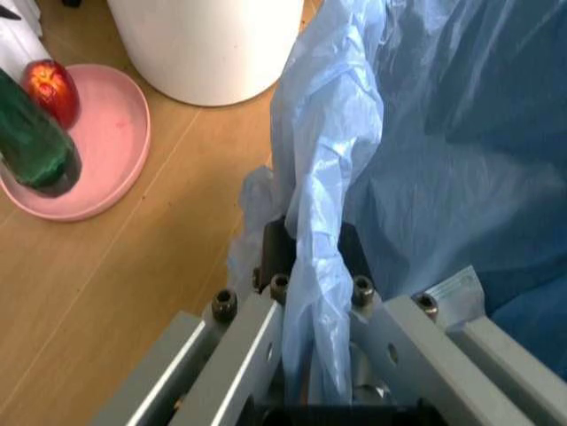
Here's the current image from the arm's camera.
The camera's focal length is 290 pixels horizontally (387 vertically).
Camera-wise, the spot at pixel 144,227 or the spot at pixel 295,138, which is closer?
spot at pixel 295,138
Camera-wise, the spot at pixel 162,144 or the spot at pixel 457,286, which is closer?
spot at pixel 457,286
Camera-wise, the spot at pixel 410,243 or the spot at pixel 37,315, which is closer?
spot at pixel 410,243
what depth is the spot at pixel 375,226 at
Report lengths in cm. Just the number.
24.7
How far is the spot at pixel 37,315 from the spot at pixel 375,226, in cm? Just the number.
43.6
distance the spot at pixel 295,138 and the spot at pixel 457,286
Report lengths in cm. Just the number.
18.6
